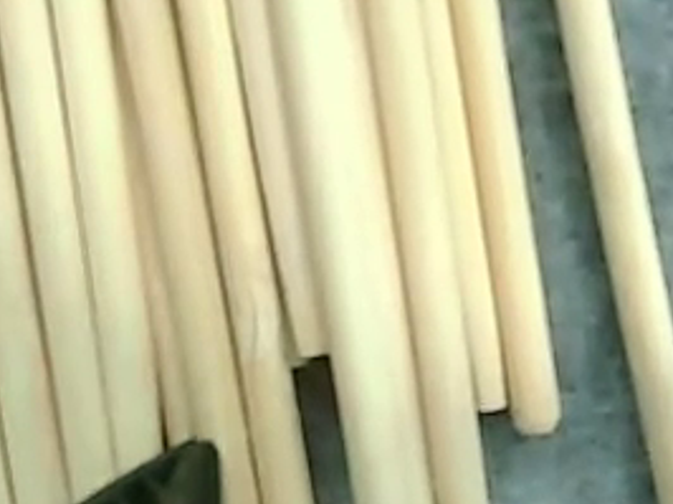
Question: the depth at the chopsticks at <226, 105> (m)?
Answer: 0.117m

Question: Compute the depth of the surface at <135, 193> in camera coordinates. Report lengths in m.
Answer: 0.118m

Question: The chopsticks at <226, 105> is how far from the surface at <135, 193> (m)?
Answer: 0.013m

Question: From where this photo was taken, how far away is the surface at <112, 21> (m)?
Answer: 0.119m

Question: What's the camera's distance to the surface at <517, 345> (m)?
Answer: 0.126m

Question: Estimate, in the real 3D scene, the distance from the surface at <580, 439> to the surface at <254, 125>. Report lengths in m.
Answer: 0.051m

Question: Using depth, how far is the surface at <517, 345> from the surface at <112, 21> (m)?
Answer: 0.056m

